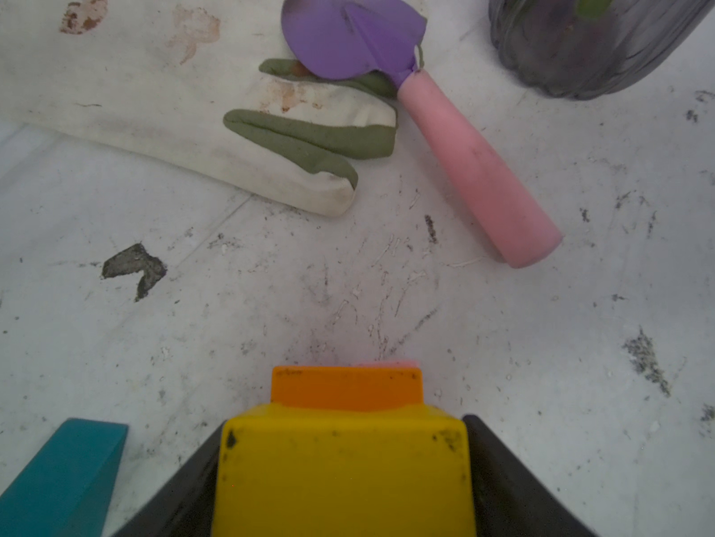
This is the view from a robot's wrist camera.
If you stretched a string from the point at (x=548, y=378) straight to the point at (x=99, y=191), how long would it be (millimeters)? Tell me briefly.
=> Best guess: 247 mm.
Estimate the camera's range to the point at (x=301, y=165). [millimeters] Tell me briefly.
=> Roughly 155 mm.
So how far is the point at (x=281, y=385) from the point at (x=437, y=200) (millimeters)? Tell me briefly.
=> Just about 116 mm.
